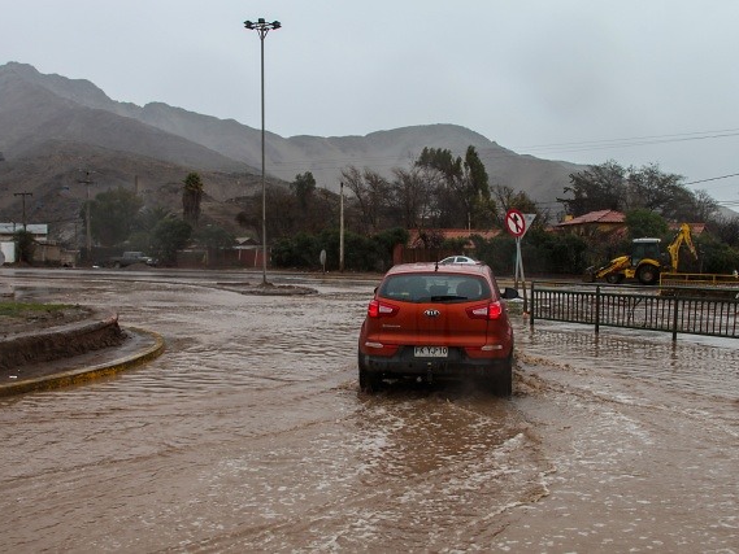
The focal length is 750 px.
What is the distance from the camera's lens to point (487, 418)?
762cm

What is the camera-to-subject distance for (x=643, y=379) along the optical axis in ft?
33.6

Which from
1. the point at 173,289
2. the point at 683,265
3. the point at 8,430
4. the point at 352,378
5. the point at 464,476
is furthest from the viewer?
the point at 683,265

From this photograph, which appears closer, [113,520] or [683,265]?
[113,520]

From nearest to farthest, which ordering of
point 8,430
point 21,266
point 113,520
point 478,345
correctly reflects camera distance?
1. point 113,520
2. point 8,430
3. point 478,345
4. point 21,266

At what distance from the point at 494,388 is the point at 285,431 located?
269 centimetres

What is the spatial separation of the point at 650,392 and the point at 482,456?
12.9 ft

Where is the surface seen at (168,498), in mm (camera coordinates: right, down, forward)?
(-1377, 1519, 5105)

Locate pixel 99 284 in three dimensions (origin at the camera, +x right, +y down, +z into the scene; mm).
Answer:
(-12545, 363, 34643)

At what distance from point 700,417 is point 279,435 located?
4437 mm

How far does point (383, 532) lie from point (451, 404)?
151 inches

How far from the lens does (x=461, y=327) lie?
8436 millimetres

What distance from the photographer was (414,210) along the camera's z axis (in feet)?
257

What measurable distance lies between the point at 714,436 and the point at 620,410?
46.5 inches

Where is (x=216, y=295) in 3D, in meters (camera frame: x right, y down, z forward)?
(-5.80, 0.69, 28.28)

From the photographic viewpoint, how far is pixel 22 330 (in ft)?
35.8

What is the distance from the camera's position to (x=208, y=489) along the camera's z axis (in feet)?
17.4

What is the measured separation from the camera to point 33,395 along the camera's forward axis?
8.67 metres

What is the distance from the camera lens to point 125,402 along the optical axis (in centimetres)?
840

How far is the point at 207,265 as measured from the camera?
66289 mm

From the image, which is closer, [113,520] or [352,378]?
[113,520]

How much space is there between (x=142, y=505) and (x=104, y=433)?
86.8 inches

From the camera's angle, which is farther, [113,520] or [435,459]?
[435,459]
